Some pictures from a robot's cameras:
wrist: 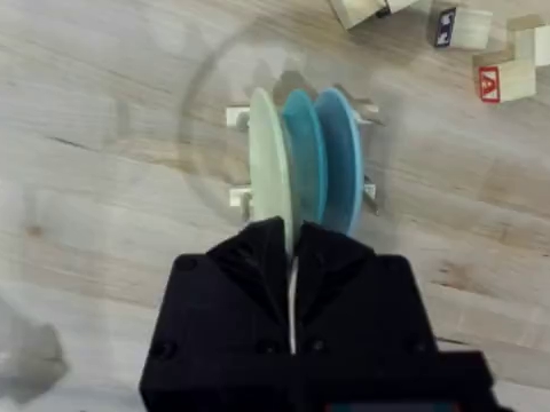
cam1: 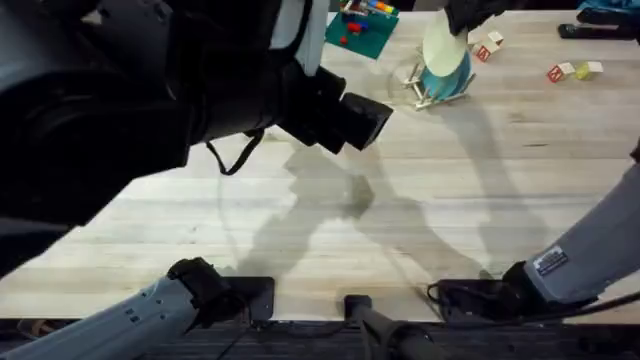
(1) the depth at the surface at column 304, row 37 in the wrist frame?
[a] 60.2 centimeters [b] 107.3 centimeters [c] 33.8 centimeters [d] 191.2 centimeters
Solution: c
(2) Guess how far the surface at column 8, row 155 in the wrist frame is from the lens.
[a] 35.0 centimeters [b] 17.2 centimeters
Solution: a
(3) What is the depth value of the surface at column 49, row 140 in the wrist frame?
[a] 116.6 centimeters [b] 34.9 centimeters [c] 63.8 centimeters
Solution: b
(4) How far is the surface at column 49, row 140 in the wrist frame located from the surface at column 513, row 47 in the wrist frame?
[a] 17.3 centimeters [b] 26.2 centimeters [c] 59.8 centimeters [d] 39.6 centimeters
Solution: d
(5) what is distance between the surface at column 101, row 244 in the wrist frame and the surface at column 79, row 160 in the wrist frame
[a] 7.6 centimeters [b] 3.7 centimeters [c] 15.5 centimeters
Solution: a
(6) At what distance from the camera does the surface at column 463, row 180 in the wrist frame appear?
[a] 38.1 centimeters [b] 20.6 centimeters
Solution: a
